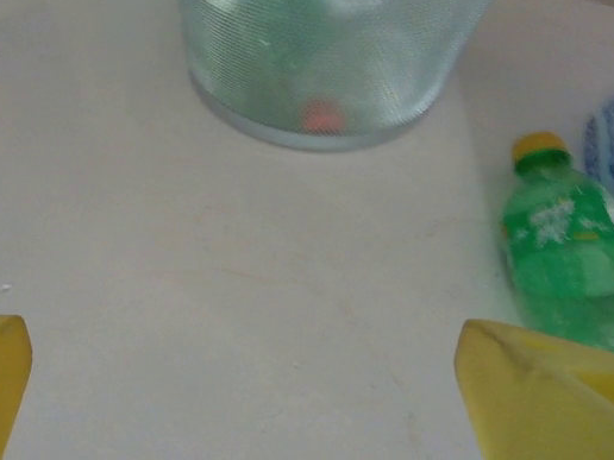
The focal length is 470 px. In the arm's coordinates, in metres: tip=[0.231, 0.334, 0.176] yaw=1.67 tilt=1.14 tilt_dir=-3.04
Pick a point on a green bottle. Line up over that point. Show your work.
Green bottle: pixel (562, 259)
Going straight down, the gripper lands at: (238, 459)
Error right in the image ≈ 0.156 m
Error up in the image ≈ 0.078 m
Image right, in the arm's axes = (cos(yaw), sin(yaw)) = (cos(1.67), sin(1.67)) = (-0.099, 0.995)
Image up, in the arm's axes = (-sin(yaw), cos(yaw)) = (-0.995, -0.099)
Move = error right × image right + error up × image up = 0.156 × (-0.099, 0.995) + 0.078 × (-0.995, -0.099) = (-0.093, 0.147) m
Target = tip + move = (0.231, 0.334) + (-0.093, 0.147) = (0.138, 0.481) m
Distance to move = √((-0.093)² + 0.147²) = 0.174 m
Lined up to begin with (within 0.02 m)? 0.174 ≥ 0.02, so no
